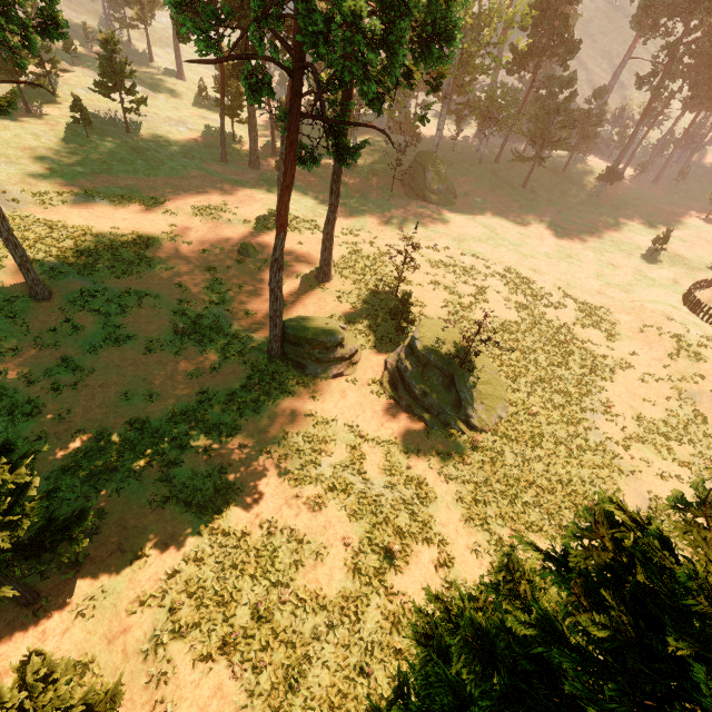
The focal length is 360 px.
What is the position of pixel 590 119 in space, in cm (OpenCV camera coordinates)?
(3499, -3532, 5319)

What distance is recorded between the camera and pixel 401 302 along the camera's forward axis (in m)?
23.8

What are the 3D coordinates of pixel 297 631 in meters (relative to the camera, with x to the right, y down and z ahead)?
(-1.90, 8.97, 11.60)

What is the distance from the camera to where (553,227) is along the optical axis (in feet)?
154

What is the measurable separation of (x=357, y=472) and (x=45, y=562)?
11266 mm

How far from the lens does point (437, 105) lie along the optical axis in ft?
255

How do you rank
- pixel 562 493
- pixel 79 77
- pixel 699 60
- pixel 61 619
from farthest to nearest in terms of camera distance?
1. pixel 699 60
2. pixel 79 77
3. pixel 562 493
4. pixel 61 619

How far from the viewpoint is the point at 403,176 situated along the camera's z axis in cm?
4850

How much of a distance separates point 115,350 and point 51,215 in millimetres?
16263

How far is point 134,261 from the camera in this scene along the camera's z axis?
25312mm

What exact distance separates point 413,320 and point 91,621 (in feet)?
68.8

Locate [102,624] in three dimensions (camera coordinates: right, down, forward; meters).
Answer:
(-7.84, 8.33, 11.03)

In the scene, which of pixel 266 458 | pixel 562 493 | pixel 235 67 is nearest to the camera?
pixel 266 458

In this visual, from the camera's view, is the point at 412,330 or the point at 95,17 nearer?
the point at 412,330

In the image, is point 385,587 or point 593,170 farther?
point 593,170

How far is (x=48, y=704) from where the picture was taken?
669 cm

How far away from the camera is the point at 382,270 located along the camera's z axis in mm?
31766

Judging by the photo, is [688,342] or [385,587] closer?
[385,587]

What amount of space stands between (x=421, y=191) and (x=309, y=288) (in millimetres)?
27988

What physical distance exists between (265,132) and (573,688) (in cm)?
6876

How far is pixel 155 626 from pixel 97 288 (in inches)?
764

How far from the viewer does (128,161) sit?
3534 centimetres

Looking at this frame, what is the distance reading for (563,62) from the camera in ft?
145
